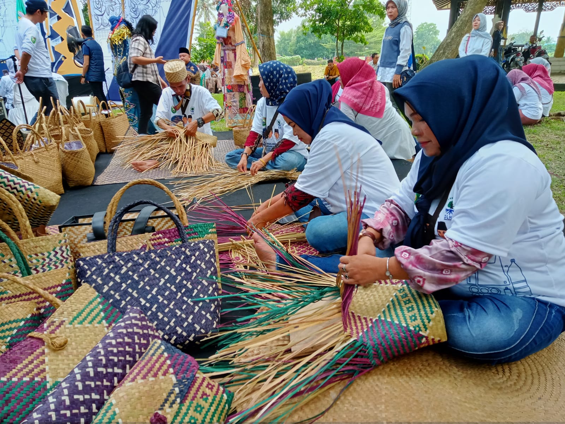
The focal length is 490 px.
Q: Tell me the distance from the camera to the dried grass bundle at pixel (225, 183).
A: 9.9 ft
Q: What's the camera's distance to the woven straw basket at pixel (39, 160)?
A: 9.0 ft
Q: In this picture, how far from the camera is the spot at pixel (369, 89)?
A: 10.3 ft
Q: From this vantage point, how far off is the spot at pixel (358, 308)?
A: 5.3 ft
